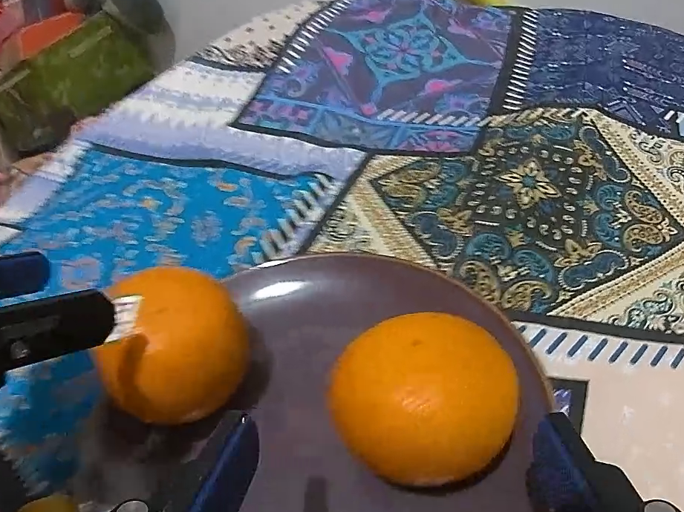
The green box at (64, 76) is the target; the vertical direction the plain orange at (422, 398) needs to travel in the image is up.
If the robot picked up the green box at (64, 76), it would carry it to the brown plate at (331, 291) by moving it to the right in the frame.
Compared with the patchwork-print cloth at (555, 202), the brown plate at (331, 291) sits to the left in the photo.
To reach the patchwork-print cloth at (555, 202), the plain orange at (422, 398) would have to move horizontally in the image, toward the right.
Pushing the green box at (64, 76) to the plain orange at (422, 398) moves it, in depth from the camera, closer
Sliding the patchwork-print cloth at (555, 202) over to the plain orange at (422, 398) would move it in the image in this vertical direction: down.
the plain orange at (422, 398) is the destination; in depth from the camera, the patchwork-print cloth at (555, 202) goes closer
